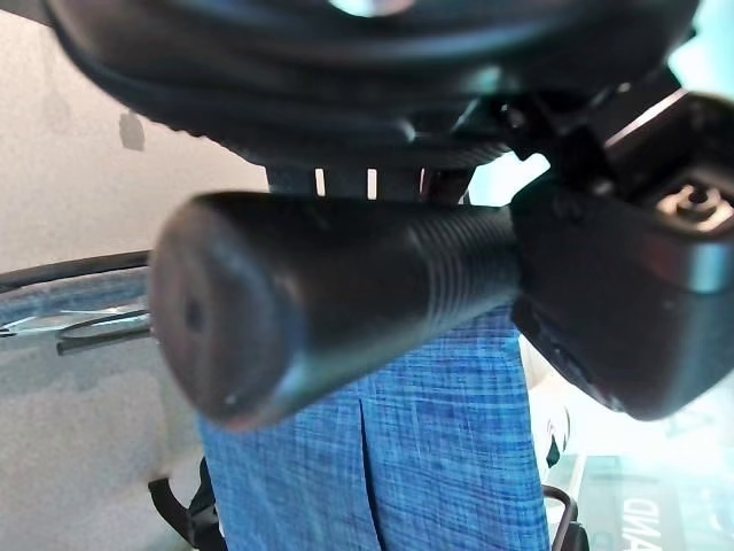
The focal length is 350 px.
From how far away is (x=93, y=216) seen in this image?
0.67m

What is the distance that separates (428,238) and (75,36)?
5.5cm

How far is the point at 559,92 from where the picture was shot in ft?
0.16

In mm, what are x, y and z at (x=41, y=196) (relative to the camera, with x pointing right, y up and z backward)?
(-604, 162, -608)

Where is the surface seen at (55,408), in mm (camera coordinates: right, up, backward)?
(-571, -209, -600)

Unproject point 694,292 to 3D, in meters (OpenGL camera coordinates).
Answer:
(0.051, -0.001, -0.057)

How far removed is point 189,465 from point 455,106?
2.971ft

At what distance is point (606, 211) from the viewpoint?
0.06 metres

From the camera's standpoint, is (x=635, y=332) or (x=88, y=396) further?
(x=88, y=396)

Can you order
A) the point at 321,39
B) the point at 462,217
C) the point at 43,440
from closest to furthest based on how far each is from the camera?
the point at 321,39 < the point at 462,217 < the point at 43,440

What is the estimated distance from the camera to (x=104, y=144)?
0.70 m

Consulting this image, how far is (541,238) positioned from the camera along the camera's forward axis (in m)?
0.07

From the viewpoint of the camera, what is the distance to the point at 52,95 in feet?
2.10

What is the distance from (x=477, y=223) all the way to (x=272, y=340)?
46 mm

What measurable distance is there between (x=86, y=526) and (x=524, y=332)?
2.861 feet

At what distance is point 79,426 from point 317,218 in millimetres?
826

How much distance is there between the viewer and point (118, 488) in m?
0.65

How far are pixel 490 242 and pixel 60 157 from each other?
0.87 metres

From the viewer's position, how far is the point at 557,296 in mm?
68

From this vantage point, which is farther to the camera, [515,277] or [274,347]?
[515,277]

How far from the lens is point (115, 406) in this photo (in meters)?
0.66

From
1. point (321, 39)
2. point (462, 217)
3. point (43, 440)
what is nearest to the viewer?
point (321, 39)
